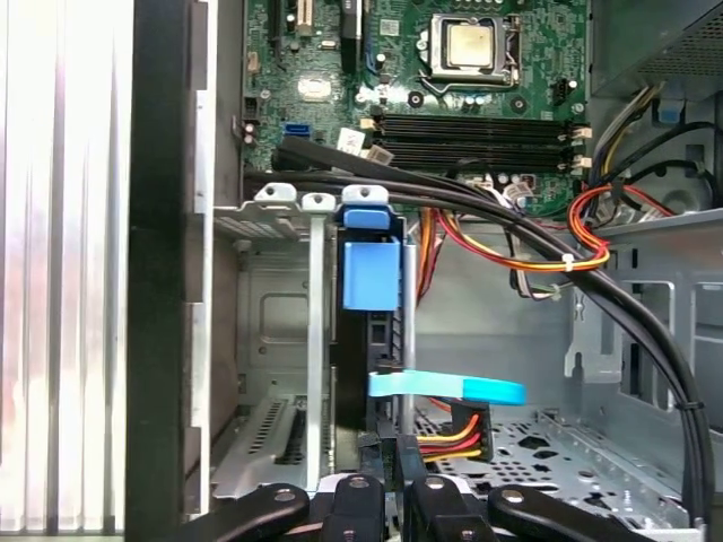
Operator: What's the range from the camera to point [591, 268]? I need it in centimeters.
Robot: The camera is 23.8cm from point [591, 268].
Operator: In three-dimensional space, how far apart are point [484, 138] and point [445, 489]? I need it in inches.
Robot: roughly 10.3in
